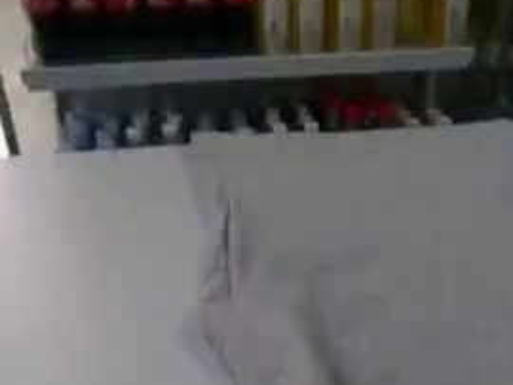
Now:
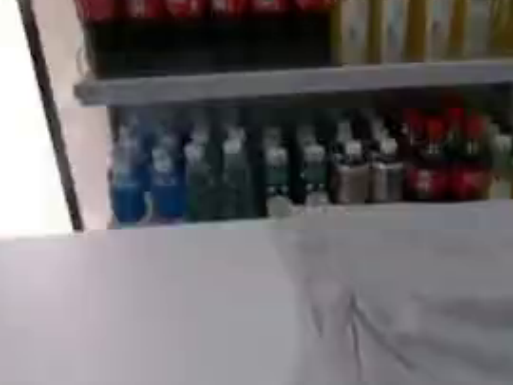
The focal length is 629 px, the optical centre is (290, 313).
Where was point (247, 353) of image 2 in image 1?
[147, 217]
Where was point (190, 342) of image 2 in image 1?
[106, 213]
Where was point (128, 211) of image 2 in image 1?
hidden
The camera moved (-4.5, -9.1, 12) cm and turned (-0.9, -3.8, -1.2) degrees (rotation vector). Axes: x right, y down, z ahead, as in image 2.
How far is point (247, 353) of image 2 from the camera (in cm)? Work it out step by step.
Same point in image 1: (147, 217)
Lens distortion: small
Without the rotation = (147, 217) rotated by (0.9, 3.8, 1.2) degrees = (192, 206)
Parallax in y = 206 - 353 = -147 px
Pixels from centre = 206 - 313 = -107 px
Depth = (focal length * move down - pixels from centre * move ahead) / parallax = (629 * (-9.1) - (-107) * 12) / (-147) = (-5723.9 - (-1284)) / (-147) = -4439.9 / (-147) = 30.2 cm
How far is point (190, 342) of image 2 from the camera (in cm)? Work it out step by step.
Same point in image 1: (106, 213)
Lens distortion: small
Without the rotation = (106, 213) rotated by (0.9, 3.8, 1.2) degrees = (152, 201)
Parallax in y = 201 - 342 = -141 px
Pixels from centre = 201 - 313 = -112 px
Depth = (focal length * move down - pixels from centre * move ahead) / parallax = (629 * (-9.1) - (-112) * 12) / (-141) = (-5723.9 - (-1344)) / (-141) = -4379.9 / (-141) = 31.1 cm
